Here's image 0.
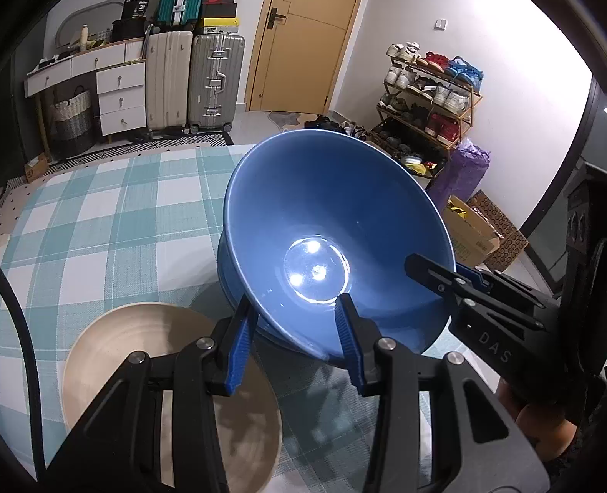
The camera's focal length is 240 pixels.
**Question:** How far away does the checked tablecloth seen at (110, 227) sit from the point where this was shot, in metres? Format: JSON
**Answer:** {"estimate_m": 0.314}

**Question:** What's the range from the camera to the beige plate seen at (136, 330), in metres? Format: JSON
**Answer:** {"estimate_m": 0.203}

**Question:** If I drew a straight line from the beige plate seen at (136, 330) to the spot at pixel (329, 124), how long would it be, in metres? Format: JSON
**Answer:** {"estimate_m": 2.363}

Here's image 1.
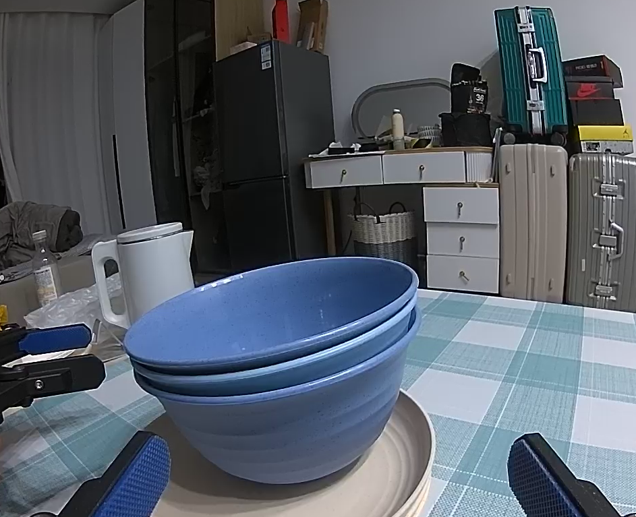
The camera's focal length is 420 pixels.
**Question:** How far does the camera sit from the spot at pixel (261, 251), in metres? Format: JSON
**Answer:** {"estimate_m": 2.655}

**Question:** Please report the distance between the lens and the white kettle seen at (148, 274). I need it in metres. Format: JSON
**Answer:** {"estimate_m": 0.761}

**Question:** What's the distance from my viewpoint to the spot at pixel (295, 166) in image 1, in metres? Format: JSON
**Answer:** {"estimate_m": 2.458}

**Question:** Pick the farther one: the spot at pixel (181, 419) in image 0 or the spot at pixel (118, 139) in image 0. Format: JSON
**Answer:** {"estimate": "spot at pixel (118, 139) in image 0"}

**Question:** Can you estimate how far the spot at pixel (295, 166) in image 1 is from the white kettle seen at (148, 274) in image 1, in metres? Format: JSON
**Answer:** {"estimate_m": 1.803}

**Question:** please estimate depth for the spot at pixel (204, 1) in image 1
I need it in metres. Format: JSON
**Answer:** {"estimate_m": 2.656}

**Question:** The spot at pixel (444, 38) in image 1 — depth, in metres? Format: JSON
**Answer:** {"estimate_m": 2.234}

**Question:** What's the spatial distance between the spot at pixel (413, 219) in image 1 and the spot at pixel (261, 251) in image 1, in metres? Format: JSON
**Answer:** {"estimate_m": 0.989}

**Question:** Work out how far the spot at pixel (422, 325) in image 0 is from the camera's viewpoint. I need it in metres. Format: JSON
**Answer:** {"estimate_m": 0.147}

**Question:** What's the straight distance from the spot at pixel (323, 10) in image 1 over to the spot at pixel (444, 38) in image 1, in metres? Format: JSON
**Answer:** {"estimate_m": 0.887}

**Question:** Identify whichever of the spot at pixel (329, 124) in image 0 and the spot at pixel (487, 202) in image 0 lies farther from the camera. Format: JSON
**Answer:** {"estimate": "spot at pixel (329, 124) in image 0"}

